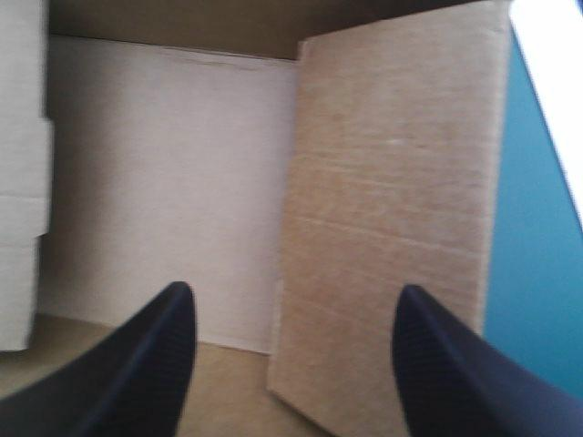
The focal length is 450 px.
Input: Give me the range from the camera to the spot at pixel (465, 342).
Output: 9.0cm or so.
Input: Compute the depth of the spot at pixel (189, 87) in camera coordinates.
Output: The spot at pixel (189, 87) sits about 27.2cm away.
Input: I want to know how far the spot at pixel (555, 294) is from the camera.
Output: That's 25.6cm.
